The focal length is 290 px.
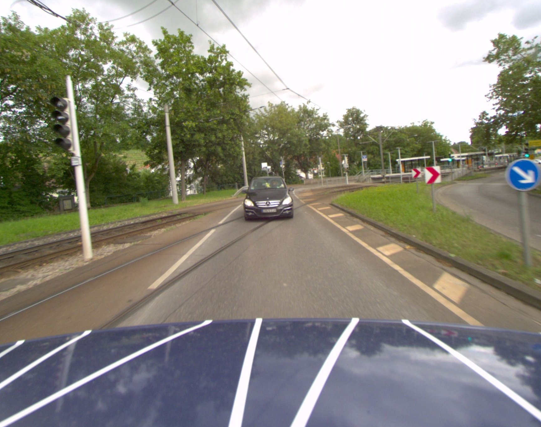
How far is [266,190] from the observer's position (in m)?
11.9

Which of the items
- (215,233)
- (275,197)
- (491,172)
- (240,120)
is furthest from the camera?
(491,172)

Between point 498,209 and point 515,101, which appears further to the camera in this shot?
point 515,101

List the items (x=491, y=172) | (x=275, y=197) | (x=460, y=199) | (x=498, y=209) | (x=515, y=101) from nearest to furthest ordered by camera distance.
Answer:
(x=275, y=197) < (x=498, y=209) < (x=460, y=199) < (x=515, y=101) < (x=491, y=172)

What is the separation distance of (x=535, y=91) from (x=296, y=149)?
92.1 ft

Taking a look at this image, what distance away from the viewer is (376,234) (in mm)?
7923

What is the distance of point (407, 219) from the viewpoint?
8.85 metres

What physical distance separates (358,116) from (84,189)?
168ft

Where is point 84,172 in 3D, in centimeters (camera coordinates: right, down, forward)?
(-1538, -332, 2264)

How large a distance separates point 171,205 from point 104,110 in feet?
27.7

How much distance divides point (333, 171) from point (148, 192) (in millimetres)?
43747

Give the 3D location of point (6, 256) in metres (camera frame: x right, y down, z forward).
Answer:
(-7.68, 1.25, 8.20)

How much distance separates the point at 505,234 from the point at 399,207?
3645mm

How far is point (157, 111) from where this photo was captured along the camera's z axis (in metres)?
18.9

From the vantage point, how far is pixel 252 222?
32.3 feet

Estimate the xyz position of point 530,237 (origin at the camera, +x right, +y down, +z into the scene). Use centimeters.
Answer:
(650, 56, 757)

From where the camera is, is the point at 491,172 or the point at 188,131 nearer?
the point at 188,131

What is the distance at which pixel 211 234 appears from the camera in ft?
29.1

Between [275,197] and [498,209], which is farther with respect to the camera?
[498,209]

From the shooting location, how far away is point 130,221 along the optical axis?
1377cm

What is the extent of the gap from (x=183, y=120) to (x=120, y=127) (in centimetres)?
470

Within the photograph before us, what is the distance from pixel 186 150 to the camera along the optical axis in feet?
70.5

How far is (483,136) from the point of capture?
103 ft
